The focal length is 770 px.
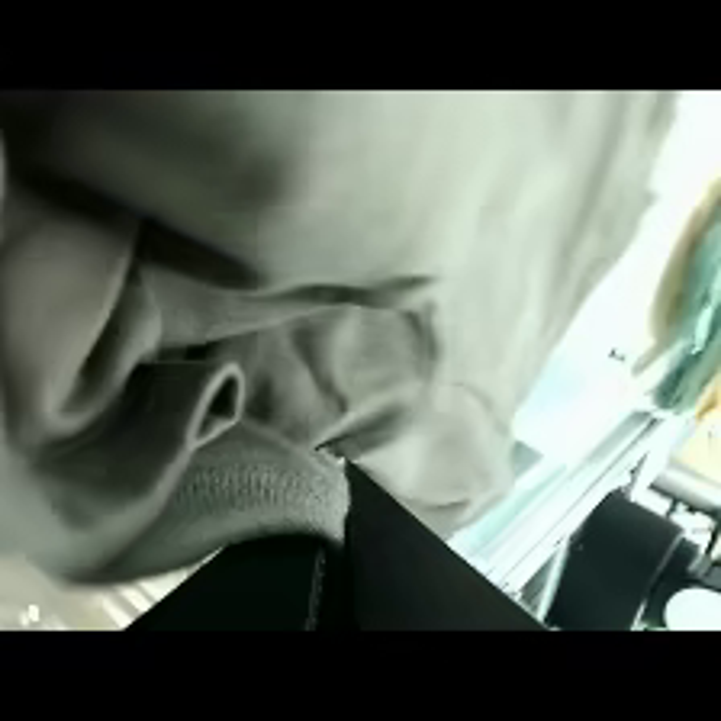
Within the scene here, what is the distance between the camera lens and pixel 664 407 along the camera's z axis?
853 millimetres

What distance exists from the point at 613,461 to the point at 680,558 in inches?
4.49

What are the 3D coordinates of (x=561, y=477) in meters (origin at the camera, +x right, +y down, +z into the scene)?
(0.186, 0.087, 0.641)

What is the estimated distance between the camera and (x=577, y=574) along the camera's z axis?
67.5cm

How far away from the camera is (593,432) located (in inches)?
26.16

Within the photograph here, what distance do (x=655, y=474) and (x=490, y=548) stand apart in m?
0.501

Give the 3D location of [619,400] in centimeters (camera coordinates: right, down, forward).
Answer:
(24.9, 2.4, 68.0)

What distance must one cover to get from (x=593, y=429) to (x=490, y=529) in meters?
0.172

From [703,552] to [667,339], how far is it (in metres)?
0.198

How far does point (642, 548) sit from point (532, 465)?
165 millimetres

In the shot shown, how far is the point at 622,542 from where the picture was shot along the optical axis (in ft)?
2.143

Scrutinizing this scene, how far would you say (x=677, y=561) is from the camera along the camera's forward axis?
0.640 m

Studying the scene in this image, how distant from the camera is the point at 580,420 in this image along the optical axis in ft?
2.023

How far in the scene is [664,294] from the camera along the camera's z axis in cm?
67.1

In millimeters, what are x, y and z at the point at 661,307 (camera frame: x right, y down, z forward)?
(285, -58, 678)

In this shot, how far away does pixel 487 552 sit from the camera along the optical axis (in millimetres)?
568

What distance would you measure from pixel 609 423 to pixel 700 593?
6.43 inches

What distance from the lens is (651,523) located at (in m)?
0.661
